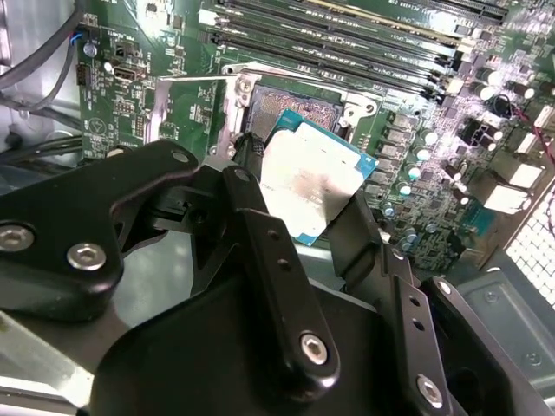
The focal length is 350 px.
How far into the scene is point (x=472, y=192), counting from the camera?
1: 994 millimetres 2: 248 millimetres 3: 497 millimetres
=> 2
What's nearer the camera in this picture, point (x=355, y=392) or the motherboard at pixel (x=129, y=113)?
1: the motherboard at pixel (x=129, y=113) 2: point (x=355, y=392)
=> 2
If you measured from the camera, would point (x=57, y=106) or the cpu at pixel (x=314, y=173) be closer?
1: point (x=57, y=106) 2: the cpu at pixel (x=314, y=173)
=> 2
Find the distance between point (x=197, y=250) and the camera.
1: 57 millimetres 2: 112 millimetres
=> 2
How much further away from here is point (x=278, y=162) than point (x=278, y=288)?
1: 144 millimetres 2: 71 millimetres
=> 2
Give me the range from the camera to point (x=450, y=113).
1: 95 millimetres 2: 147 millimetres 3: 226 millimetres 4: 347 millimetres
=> 3
